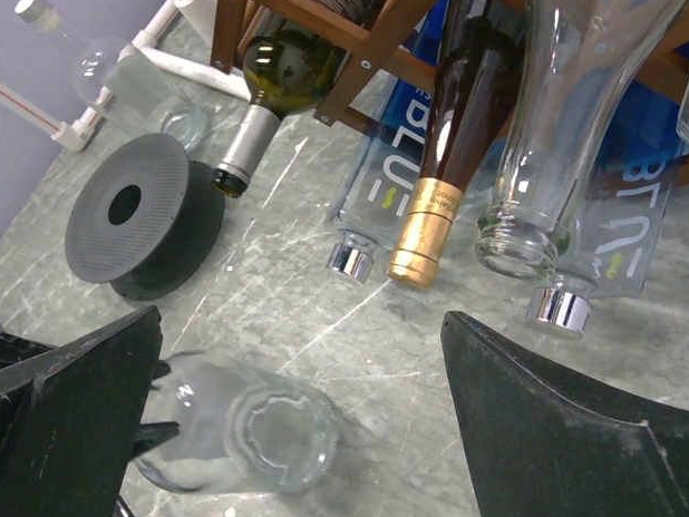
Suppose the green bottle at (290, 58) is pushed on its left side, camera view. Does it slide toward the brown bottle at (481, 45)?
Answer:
yes
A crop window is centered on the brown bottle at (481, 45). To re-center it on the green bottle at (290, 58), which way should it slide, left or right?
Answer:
left
